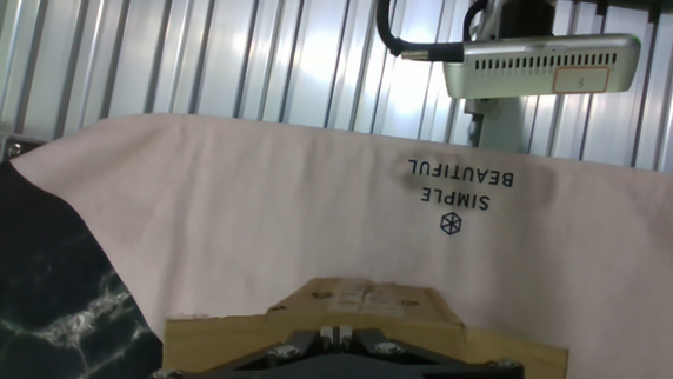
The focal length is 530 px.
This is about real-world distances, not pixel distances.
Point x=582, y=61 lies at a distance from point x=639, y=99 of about 8 in.
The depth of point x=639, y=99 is 16 in.
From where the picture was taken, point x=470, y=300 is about 16 in away.
